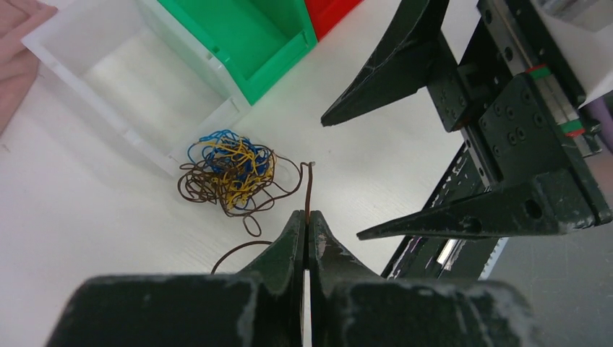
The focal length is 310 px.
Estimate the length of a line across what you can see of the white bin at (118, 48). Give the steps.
True size ~ 11.9 cm
Edge pixels: (99, 112), (182, 26)
Size in pixels = sqrt((182 - 99)**2 + (112 - 26)**2) = 120 px
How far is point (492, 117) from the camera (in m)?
0.147
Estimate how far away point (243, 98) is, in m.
0.361
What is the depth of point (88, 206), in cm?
35.2
